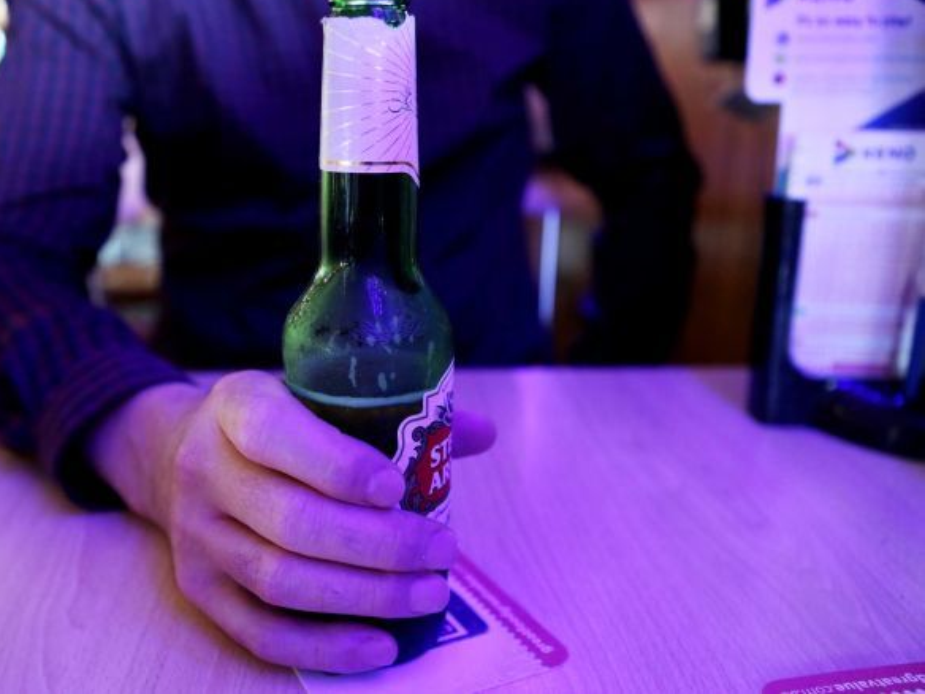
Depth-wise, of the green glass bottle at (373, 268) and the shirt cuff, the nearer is the green glass bottle.
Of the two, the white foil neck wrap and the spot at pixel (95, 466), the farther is the spot at pixel (95, 466).
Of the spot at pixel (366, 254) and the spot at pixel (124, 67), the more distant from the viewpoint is the spot at pixel (124, 67).
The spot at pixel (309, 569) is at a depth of 45.4 centimetres.
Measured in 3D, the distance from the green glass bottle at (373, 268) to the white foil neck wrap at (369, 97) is 6.4 centimetres.
